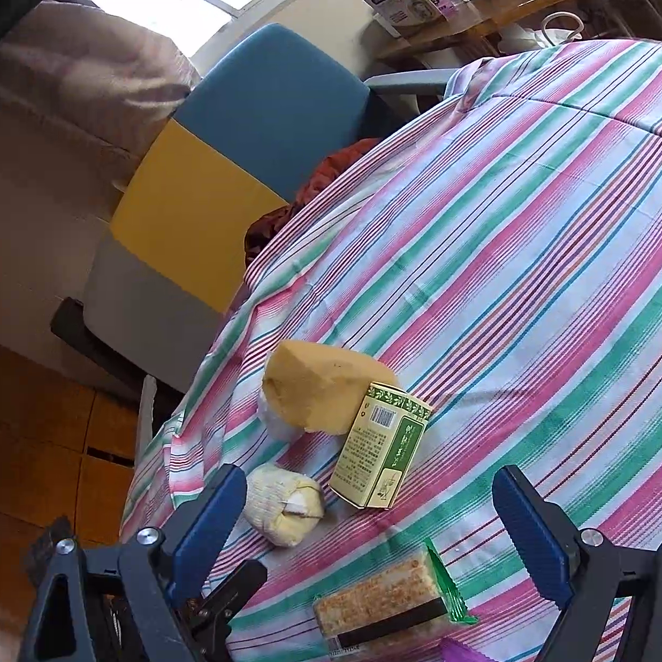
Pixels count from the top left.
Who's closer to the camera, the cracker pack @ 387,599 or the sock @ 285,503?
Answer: the cracker pack
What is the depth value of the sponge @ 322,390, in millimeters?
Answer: 169 mm
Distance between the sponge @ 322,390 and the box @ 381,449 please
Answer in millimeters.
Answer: 46 mm
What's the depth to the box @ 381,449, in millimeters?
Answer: 177 mm
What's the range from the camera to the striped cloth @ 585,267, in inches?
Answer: 6.2 in
